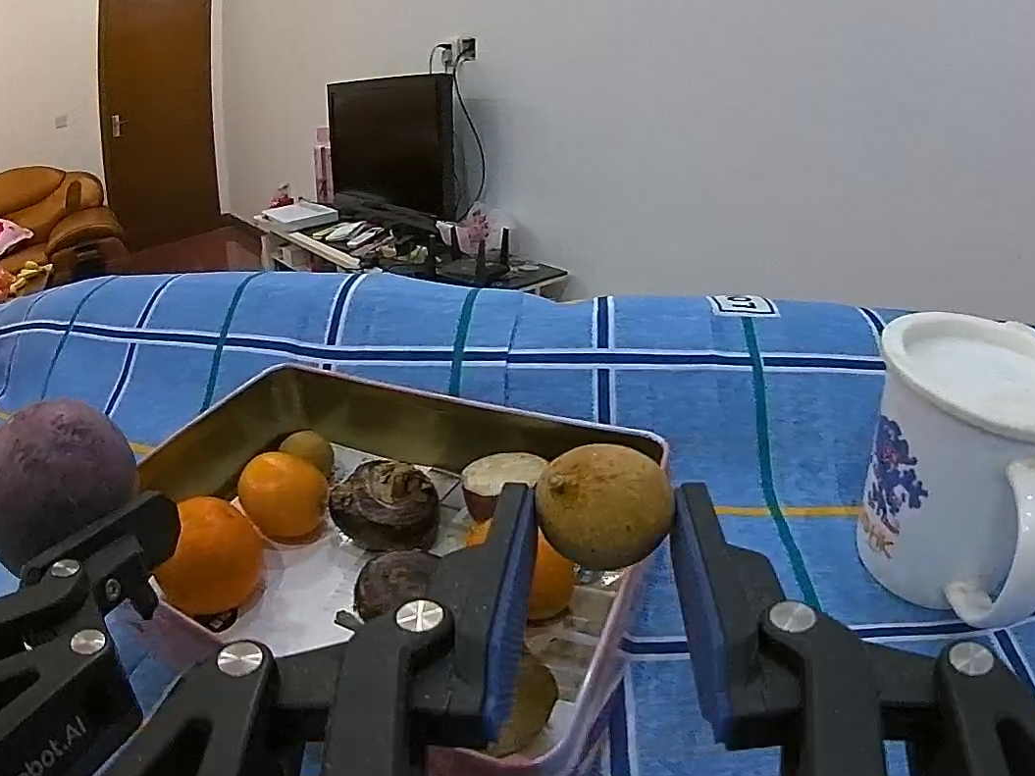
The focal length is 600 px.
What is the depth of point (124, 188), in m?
3.17
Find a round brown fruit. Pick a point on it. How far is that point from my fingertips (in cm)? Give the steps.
Where the fingertips would meet: at (603, 512), depth ≈ 12.9 cm
Round brown fruit: at (604, 504), depth ≈ 10.8 cm
Ahead = object depth - fingertip depth = 10.8 - 12.9 = -2.1 cm
Right of the fingertips ≈ 0.0 cm
Down from the fingertips ≈ -0.7 cm
Distance = √(ahead² + right² + down²) = √((-2.1)² + 0.0² + (-0.7)²) = 2.2 cm
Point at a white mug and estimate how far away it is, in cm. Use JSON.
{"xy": [992, 416], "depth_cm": 16.1}
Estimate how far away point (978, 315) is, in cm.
98.7
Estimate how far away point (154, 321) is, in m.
0.32
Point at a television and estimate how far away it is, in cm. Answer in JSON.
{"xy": [392, 129], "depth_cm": 179.2}
